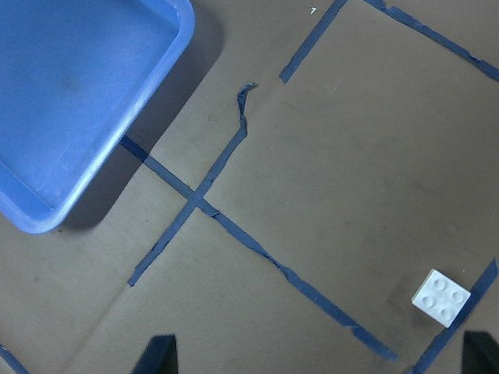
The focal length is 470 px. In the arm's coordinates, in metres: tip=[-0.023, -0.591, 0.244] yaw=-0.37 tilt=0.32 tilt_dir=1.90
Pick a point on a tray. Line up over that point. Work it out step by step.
Tray: pixel (73, 33)
Going straight down, the gripper lands at: (359, 286)
Error right in the picture ≈ -0.283 m
Error up in the picture ≈ 0.254 m
Picture right, in the arm's axes = (cos(yaw), sin(yaw)) = (cos(-0.37), sin(-0.37)) = (0.932, -0.362)
Picture up, in the arm's axes = (-sin(yaw), cos(yaw)) = (0.362, 0.932)
Move = error right × picture right + error up × picture up = -0.283 × (0.932, -0.362) + 0.254 × (0.362, 0.932) = (-0.172, 0.339) m
New position = tip + move = (-0.023, -0.591) + (-0.172, 0.339) = (-0.195, -0.252) m
Length of the move = √((-0.172)² + 0.339²) = 0.380 m
Lined up before moving (within 0.02 m)? 0.380 ≥ 0.02, so no
